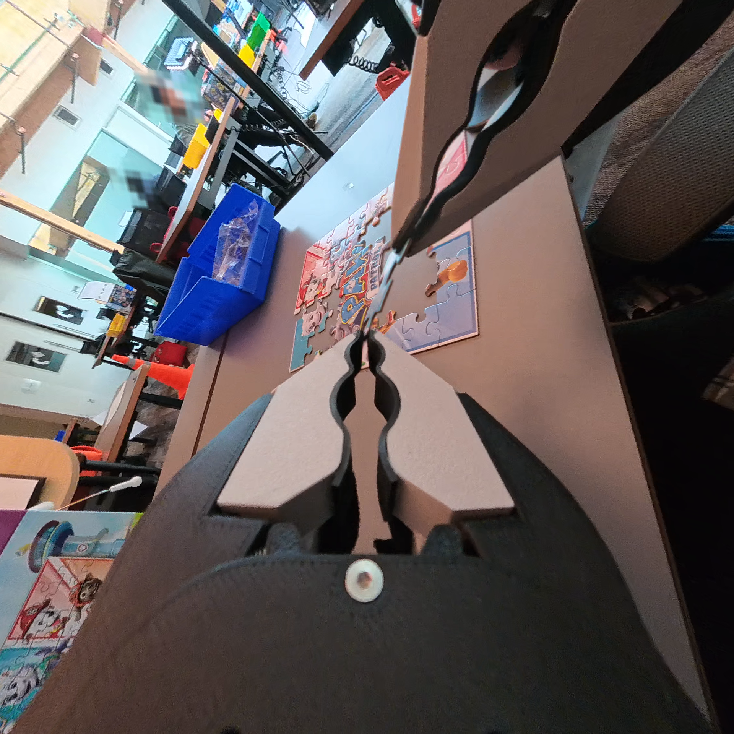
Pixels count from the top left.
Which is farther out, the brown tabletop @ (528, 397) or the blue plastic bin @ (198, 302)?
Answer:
the blue plastic bin
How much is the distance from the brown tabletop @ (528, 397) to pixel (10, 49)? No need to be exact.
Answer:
7840mm
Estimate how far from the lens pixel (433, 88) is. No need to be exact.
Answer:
99mm
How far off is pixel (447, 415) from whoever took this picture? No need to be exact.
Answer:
86mm
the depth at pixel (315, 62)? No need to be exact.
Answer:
1190mm
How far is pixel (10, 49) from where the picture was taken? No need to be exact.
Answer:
4262mm
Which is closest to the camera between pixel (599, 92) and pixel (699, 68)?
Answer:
pixel (599, 92)
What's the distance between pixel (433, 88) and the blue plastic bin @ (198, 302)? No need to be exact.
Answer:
528mm
